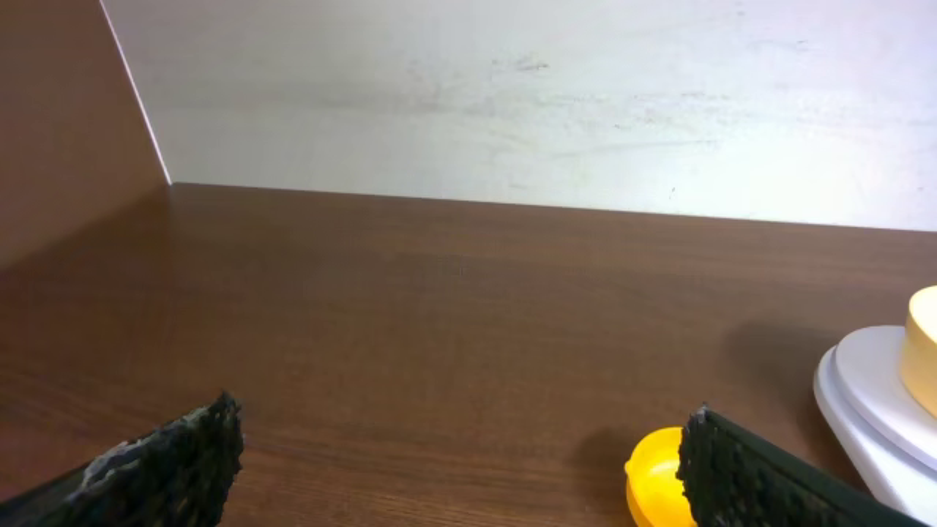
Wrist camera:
With the gripper at the image centre, which of its sides is more likely to bump the white scale at (883, 425), right or left?
right
If the camera image were mistakenly flipped horizontally, would the yellow scoop at (659, 504) appear to the right or left of the gripper?
left
